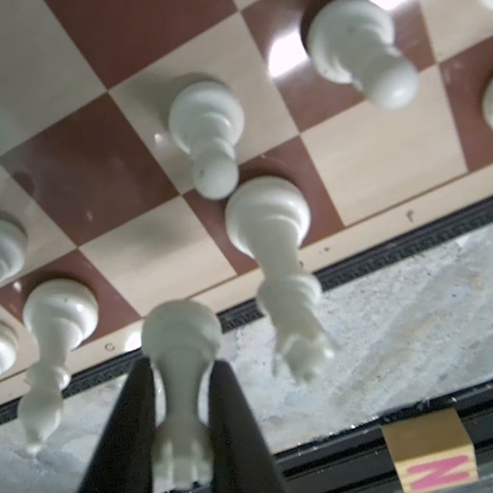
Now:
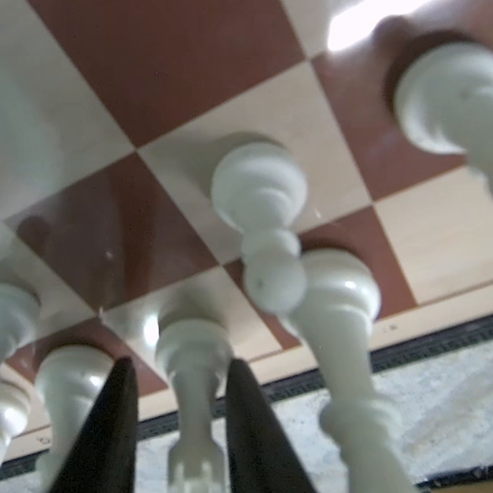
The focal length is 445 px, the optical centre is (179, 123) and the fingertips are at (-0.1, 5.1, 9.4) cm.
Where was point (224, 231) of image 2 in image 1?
[181, 160]
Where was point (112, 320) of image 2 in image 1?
[90, 251]
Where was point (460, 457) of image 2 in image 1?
[404, 392]
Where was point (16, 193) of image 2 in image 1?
[7, 133]
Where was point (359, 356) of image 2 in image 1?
[289, 251]
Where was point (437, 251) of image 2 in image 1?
[355, 177]
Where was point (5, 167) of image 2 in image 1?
out of view
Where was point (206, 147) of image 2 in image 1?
[164, 87]
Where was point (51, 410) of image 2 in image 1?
[38, 334]
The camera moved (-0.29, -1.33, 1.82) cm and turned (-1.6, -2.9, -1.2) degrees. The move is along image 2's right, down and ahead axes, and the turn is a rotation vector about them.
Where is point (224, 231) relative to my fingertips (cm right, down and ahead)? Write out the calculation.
Same point in image 1: (181, 160)
Lens distortion: small
With the camera's turn undone = (181, 160) rotated by (1.6, 2.9, 1.2) degrees = (203, 148)
Disparity in y = 148 − 231 = -83 px
Pixels from centre = 148 − 123 = 25 px
Depth = (focal length × move down − pixels from centre × move ahead) ÷ disparity = (445 × (-1.33) − 25 × 1.82) ÷ (-83) = (-591.85 − 45.5) ÷ (-83) = -637.35 ÷ (-83) = 7.7 cm
Right of the camera ≈ 0.8 cm
Down from the camera ≈ 1.7 cm
Offset = (right, down, depth) − fingertips = (0.8, 1.7, 7.7) − (-0.1, 5.1, 9.4) = (0.9, -3.4, -1.7) cm
Between the fingers? no
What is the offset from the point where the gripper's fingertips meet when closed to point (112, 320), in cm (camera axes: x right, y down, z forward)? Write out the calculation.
Same point in image 1: (90, 251)
Lens distortion: small
With the camera's turn undone = (90, 251) rotated by (1.6, 2.9, 1.2) degrees = (111, 235)
Disparity in y = 235 − 320 = -85 px
Pixels from centre = 235 − 123 = 112 px
Depth = (focal length × move down − pixels from centre × move ahead) ÷ disparity = (445 × (-1.33) − 112 × 1.82) ÷ (-85) = (-591.85 − 203.84) ÷ (-85) = -795.69 ÷ (-85) = 9.4 cm
Right of the camera ≈ -1.4 cm
Down from the camera ≈ 3.9 cm
Offset = (right, down, depth) − fingertips = (-1.4, 3.9, 9.4) − (-0.1, 5.1, 9.4) = (-1.3, -1.2, 0.0) cm
Between the fingers? maybe
